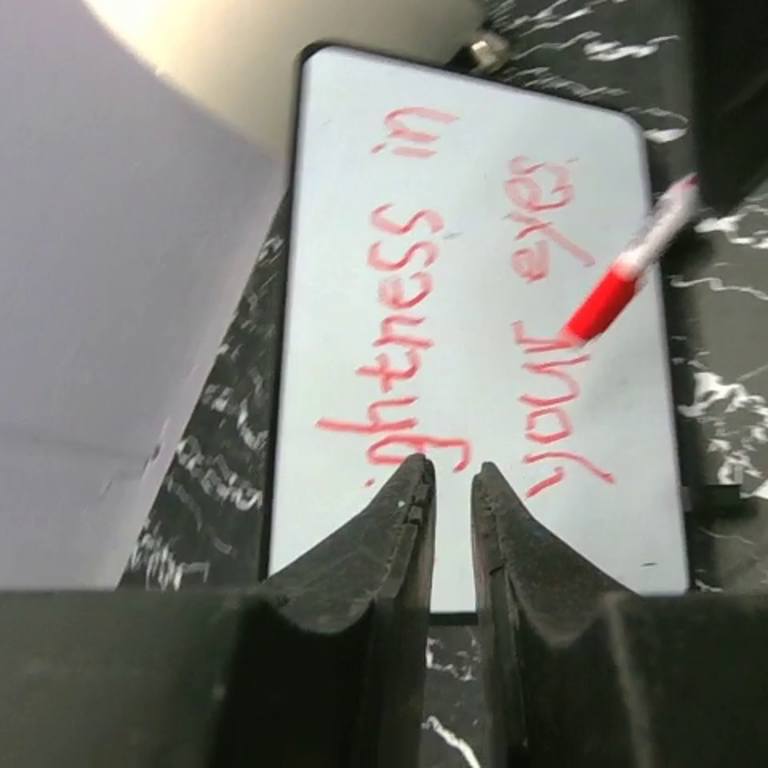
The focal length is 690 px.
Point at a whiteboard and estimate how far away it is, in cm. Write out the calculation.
Location: (471, 204)
Endpoints: (285, 322), (667, 349)
Size in the image = √((667 − 285)² + (349 − 322)²) = 383 px
Physical size ≈ 20.1 cm
Depth = focal length × physical size ÷ size in the image = 690 × 20.1 ÷ 383 = 36.2 cm
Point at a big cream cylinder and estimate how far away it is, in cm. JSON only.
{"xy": [221, 47], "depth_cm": 41.7}
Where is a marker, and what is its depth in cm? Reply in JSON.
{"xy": [674, 212], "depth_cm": 21.2}
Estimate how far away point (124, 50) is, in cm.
56.1
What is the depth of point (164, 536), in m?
0.660
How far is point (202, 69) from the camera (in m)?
0.422
